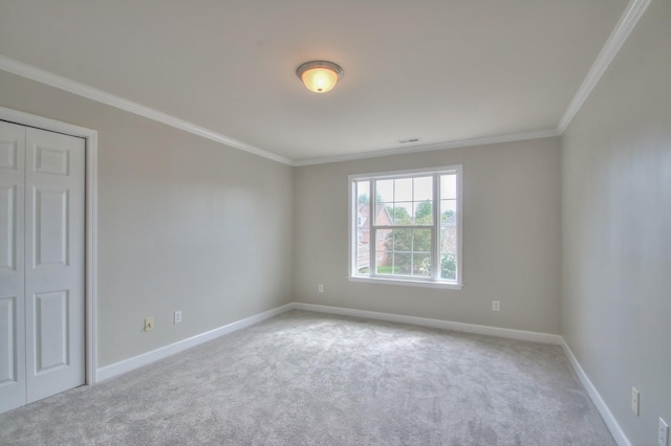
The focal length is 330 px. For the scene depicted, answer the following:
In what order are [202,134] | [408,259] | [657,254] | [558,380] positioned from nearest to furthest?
[657,254]
[558,380]
[202,134]
[408,259]

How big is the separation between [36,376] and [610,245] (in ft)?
13.7

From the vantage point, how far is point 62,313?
2.57 meters

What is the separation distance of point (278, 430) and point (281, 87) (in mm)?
2471

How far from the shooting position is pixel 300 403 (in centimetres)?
242

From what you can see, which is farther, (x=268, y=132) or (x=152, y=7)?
(x=268, y=132)

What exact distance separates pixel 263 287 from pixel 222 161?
6.08ft

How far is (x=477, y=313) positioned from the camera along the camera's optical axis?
4.07m

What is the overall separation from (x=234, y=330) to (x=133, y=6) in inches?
137

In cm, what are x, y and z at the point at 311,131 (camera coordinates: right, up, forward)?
(-27, 105, 372)

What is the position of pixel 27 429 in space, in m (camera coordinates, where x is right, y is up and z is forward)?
(-1.98, -1.33, 2.10)

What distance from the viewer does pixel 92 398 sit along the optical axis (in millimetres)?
2492

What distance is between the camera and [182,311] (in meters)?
3.49

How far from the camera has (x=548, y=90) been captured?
8.68 feet

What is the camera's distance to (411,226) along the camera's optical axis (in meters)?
4.54

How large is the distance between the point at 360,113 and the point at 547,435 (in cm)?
286

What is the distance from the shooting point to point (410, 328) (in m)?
4.24

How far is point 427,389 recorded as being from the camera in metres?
2.63

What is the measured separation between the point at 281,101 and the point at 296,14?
1.18 meters

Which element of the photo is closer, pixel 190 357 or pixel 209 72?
pixel 209 72

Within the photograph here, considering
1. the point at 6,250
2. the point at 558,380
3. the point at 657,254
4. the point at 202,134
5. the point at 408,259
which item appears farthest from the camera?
the point at 408,259

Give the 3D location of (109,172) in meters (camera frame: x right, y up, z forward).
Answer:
(-1.97, 0.44, 2.84)

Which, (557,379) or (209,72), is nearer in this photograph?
(209,72)
